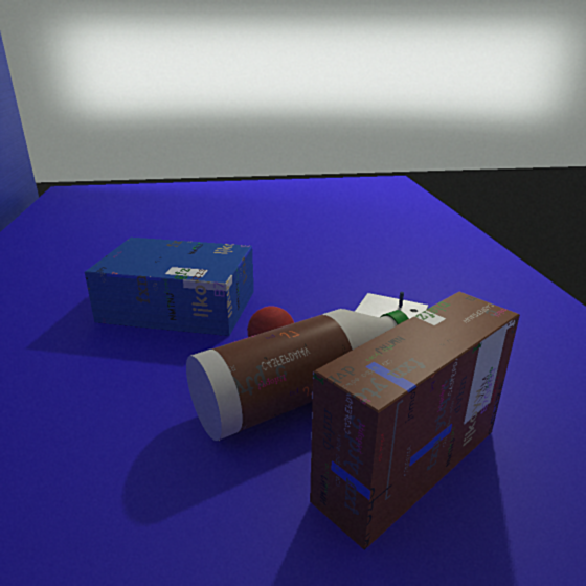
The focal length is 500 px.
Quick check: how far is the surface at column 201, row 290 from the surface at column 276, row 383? ~15.2 centimetres.
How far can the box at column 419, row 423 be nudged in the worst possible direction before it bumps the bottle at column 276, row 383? ~4.2 centimetres.
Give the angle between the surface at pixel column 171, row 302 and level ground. ~90 deg.
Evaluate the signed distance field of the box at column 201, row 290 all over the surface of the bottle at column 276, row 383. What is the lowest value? ~7.8 centimetres.
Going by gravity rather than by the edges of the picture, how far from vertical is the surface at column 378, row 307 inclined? ~90 deg.
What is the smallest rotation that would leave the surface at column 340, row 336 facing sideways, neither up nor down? ~56 deg.
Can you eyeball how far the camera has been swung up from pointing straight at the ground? ~63 deg.
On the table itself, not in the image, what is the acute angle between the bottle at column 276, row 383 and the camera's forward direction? ~58 deg.
